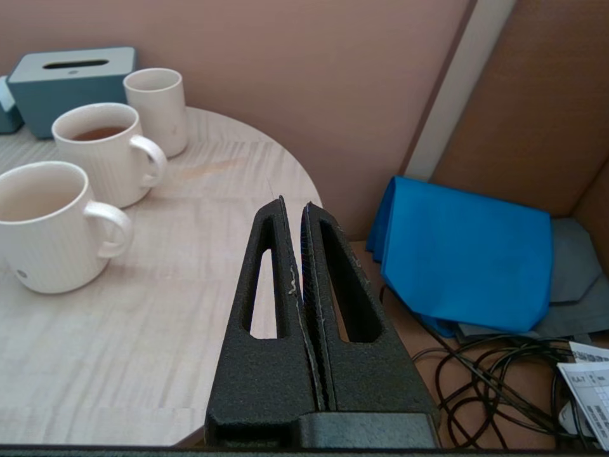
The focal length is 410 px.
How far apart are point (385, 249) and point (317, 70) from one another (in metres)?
0.34

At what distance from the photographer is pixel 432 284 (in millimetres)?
727

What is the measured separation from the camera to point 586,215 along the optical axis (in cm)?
83.3

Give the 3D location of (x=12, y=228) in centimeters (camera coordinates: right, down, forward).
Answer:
(-24.2, 0.0, 31.2)

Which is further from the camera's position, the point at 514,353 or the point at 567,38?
the point at 514,353

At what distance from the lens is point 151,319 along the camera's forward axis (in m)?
0.36

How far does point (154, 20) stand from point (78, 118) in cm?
25.4

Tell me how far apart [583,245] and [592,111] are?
0.25 meters

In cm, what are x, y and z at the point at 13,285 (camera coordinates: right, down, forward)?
(-29.5, 5.8, 38.2)

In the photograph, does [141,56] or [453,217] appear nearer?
[141,56]

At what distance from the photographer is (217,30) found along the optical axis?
642 millimetres

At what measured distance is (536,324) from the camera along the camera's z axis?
0.75 metres

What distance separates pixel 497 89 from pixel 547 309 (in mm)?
387

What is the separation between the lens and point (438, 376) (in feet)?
2.24

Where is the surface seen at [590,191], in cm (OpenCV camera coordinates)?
(54.3, -7.1, 82.3)

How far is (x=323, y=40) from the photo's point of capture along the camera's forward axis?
2.208 ft

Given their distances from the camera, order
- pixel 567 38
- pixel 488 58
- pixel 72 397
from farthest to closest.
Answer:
pixel 488 58 → pixel 567 38 → pixel 72 397

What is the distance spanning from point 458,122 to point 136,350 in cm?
67.6

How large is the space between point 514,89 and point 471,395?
49.3cm

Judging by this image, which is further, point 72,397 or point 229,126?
point 229,126

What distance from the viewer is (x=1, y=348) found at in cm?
33.0

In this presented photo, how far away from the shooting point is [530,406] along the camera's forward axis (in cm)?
65.2

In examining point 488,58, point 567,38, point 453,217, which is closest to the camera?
point 567,38
